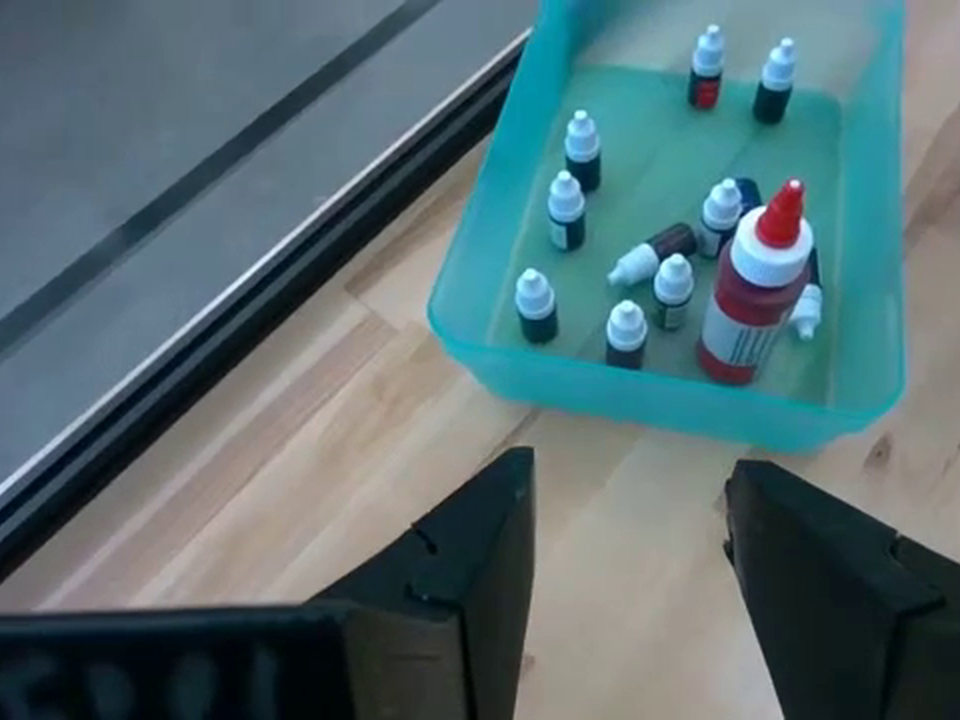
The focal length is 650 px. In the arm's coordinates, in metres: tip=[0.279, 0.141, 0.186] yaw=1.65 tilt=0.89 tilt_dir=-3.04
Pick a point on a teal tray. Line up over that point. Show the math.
Teal tray: at (825, 389)
Going straight down, the gripper lands at: (615, 641)
Gap right in the picture ≈ 0.102 m
Gap up in the picture ≈ 0.110 m
Picture right, in the arm's axes = (cos(yaw), sin(yaw)) = (cos(1.65), sin(1.65)) = (-0.079, 0.997)
Picture up, in the arm's axes = (-sin(yaw), cos(yaw)) = (-0.997, -0.079)
Move = gap right * picture right + gap up * picture up = 0.102 * (-0.079, 0.997) + 0.110 * (-0.997, -0.079) = (-0.118, 0.093) m
Goal = tip + move = (0.279, 0.141) + (-0.118, 0.093) = (0.161, 0.234) m
Length of the move = sqrt((-0.118)^2 + 0.093^2) = 0.150 m
Lined up already (within 0.02 m)? 0.150 >= 0.02, so no
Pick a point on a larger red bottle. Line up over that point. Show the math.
Larger red bottle: at (763, 279)
Going straight down, the gripper lands at: (615, 641)
Gap right in the picture ≈ 0.054 m
Gap up in the picture ≈ 0.109 m
Picture right, in the arm's axes = (cos(yaw), sin(yaw)) = (cos(1.65), sin(1.65)) = (-0.079, 0.997)
Picture up, in the arm's axes = (-sin(yaw), cos(yaw)) = (-0.997, -0.079)
Move = gap right * picture right + gap up * picture up = 0.054 * (-0.079, 0.997) + 0.109 * (-0.997, -0.079) = (-0.113, 0.045) m
Goal = tip + move = (0.279, 0.141) + (-0.113, 0.045) = (0.166, 0.186) m
Length of the move = sqrt((-0.113)^2 + 0.045^2) = 0.122 m
Lined up already (within 0.02 m)? 0.122 >= 0.02, so no
